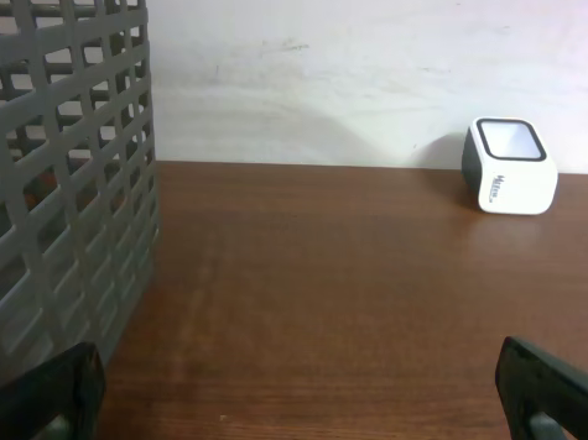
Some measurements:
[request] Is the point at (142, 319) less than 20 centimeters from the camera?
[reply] No
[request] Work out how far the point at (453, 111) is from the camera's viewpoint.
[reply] 57.6 centimeters or so.
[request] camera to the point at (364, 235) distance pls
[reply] The point at (364, 235) sits about 45.4 centimeters away.
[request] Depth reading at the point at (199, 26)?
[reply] It's 54.0 centimeters away.
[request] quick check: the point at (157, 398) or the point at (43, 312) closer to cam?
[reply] That would be the point at (43, 312).
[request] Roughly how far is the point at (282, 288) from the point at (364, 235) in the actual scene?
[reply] Around 12.9 centimeters, point to point.
